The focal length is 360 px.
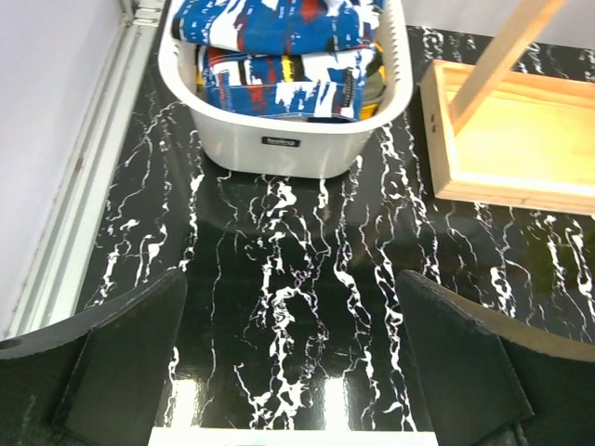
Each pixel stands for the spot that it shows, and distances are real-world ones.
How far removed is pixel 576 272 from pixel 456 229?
0.18 metres

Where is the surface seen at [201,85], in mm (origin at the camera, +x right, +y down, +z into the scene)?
(-126, -181, 465)

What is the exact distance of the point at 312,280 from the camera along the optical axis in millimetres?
464

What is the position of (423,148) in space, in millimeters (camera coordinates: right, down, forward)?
(200, -126, 579)

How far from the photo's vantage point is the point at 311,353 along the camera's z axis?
1.396 feet

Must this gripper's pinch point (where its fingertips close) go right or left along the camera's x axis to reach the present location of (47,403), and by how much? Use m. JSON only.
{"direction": "left", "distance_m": 0.043}

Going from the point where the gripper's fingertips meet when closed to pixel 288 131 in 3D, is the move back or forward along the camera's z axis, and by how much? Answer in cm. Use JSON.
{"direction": "forward", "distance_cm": 23.7}

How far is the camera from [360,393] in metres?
0.41

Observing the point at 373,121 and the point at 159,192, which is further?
the point at 159,192

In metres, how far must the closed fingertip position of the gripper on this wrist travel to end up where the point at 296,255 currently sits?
0.33

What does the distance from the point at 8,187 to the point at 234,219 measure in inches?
10.39

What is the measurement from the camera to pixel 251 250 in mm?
471

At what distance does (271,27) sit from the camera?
1.347ft

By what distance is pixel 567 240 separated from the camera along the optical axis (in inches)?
21.16

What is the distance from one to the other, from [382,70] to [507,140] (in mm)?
305

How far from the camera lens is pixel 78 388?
0.07 metres

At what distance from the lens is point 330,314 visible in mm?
448

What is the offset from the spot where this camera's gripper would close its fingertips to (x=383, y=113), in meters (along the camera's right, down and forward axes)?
(0.096, -0.144, 0.251)

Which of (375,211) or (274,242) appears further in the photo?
(375,211)

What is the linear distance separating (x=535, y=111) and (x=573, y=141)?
8.0cm

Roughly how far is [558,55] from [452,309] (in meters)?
0.88

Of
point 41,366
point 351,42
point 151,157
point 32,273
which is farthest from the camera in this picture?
point 151,157

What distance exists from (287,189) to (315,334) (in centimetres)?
20.3

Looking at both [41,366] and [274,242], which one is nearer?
[41,366]

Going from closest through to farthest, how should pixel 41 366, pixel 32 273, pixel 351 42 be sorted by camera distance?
1. pixel 41 366
2. pixel 351 42
3. pixel 32 273

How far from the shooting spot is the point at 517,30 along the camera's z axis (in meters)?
0.41

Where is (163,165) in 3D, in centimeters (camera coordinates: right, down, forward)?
(-19.1, -8.5, 50.9)
